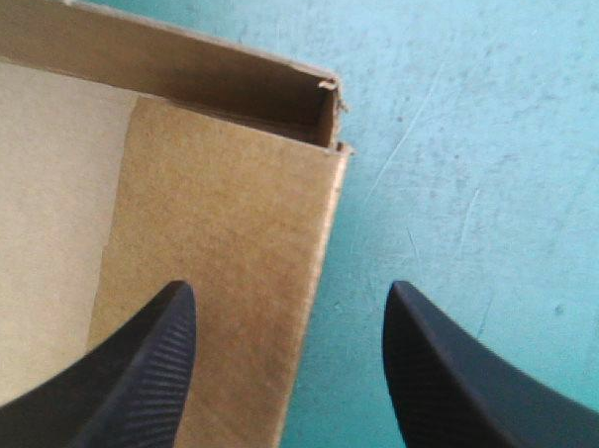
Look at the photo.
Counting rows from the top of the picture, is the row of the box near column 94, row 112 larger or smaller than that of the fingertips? smaller
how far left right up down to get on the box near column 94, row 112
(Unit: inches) 3.5 to the left / 1.0 up
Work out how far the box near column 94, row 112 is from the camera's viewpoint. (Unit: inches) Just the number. 9.0
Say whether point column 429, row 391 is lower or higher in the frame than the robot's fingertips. lower
